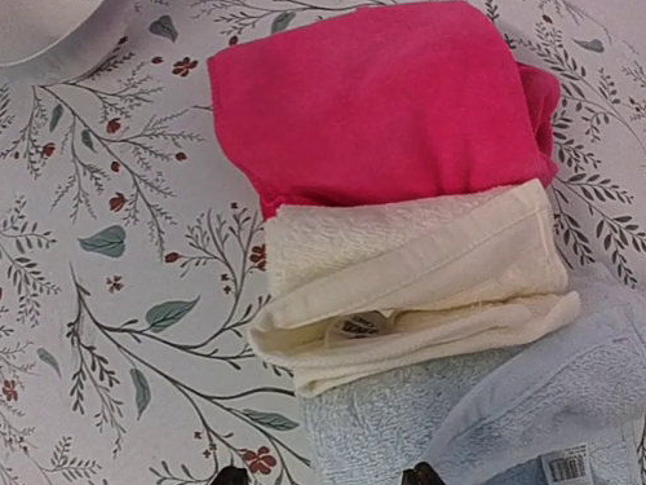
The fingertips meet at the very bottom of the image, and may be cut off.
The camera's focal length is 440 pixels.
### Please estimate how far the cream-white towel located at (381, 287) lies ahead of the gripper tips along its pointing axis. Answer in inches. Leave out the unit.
3.1

